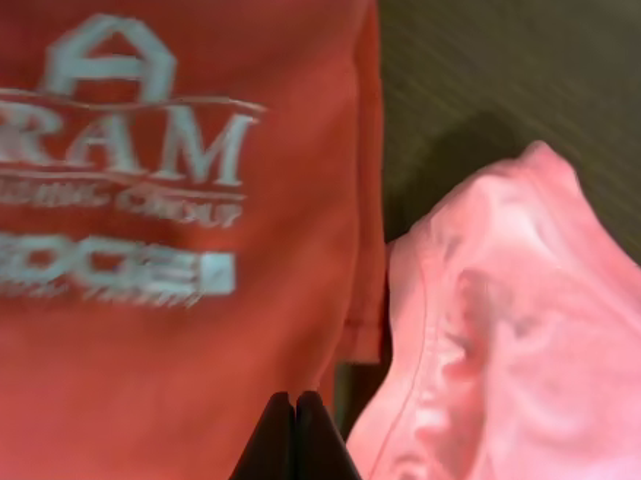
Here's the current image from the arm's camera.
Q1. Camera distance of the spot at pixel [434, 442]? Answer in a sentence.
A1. The spot at pixel [434, 442] appears at a camera distance of 0.189 m.

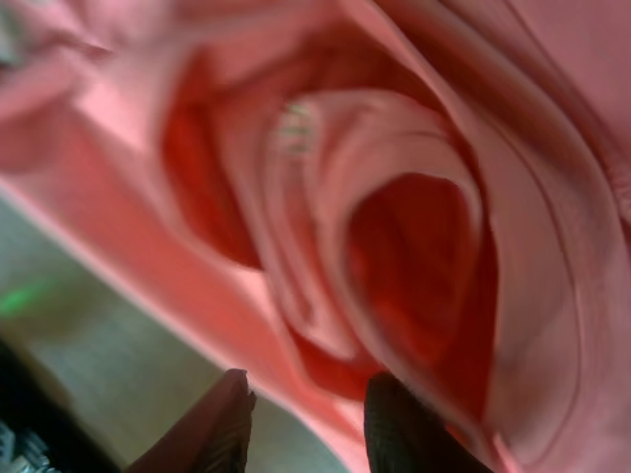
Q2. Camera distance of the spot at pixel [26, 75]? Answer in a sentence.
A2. The spot at pixel [26, 75] appears at a camera distance of 0.182 m.

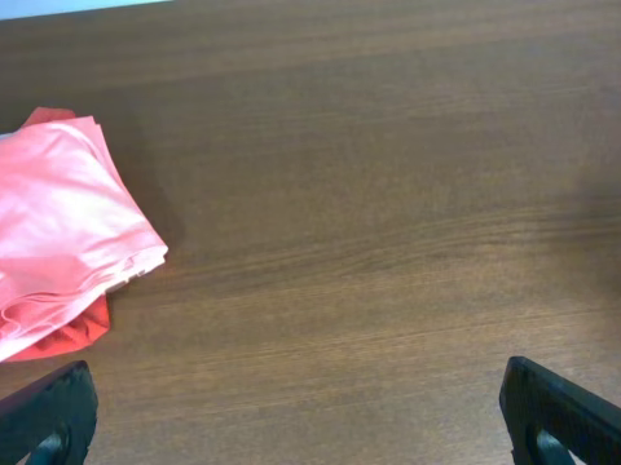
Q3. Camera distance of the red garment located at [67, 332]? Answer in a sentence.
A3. The red garment located at [67, 332] appears at a camera distance of 0.340 m.

